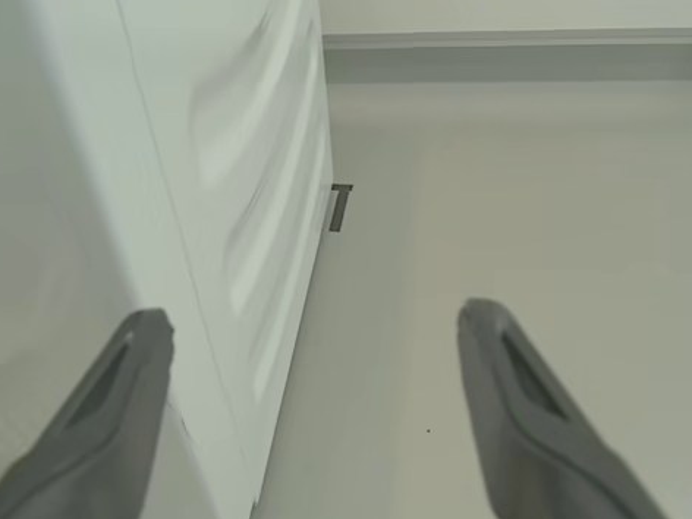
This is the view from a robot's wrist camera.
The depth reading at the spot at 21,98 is 23.3 centimetres.
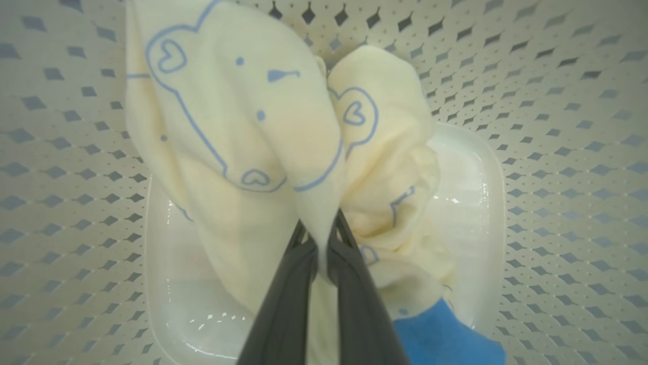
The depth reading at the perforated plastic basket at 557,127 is 12.1 centimetres.
